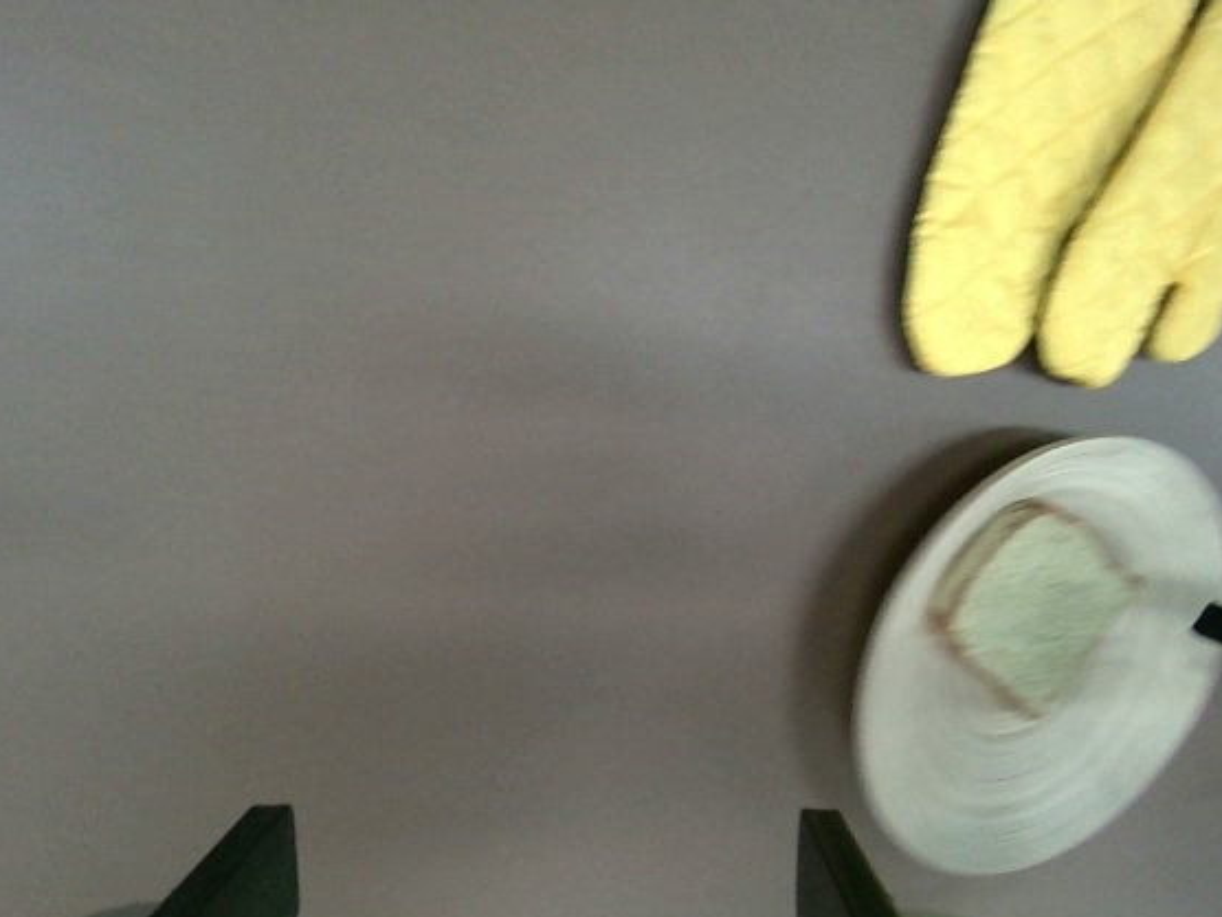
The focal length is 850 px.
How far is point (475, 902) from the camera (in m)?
0.491
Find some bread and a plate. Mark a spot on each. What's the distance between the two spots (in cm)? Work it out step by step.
Bread: pixel (1029, 594), depth ≈ 52.9 cm
Plate: pixel (981, 790), depth ≈ 57.9 cm
Offset in the image plane ≈ 13.7 cm
Depth offset = 57.9 − 52.9 = 5.0 cm
Distance = √(offset in the image plane² + depth offset²) = √(13.7² + 5.0²) = 14.6 cm
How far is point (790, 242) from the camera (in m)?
0.447
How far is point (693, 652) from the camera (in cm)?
49.6
